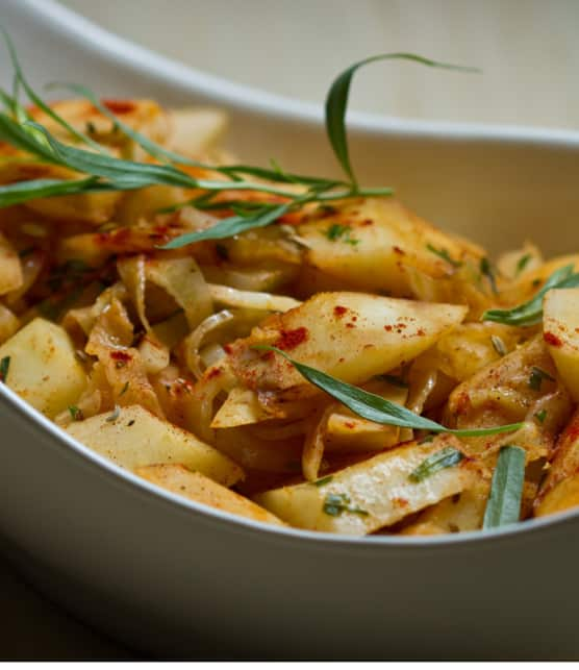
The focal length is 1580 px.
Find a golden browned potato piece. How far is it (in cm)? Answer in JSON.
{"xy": [340, 338], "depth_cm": 30.7}
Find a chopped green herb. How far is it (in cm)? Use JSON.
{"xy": [506, 489], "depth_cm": 28.3}
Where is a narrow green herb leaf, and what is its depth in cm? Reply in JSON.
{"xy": [376, 403], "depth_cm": 29.6}
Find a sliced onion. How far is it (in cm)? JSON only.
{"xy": [251, 299], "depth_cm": 33.1}
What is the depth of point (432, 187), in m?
0.434
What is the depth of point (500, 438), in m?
0.300
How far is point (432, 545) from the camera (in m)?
0.259
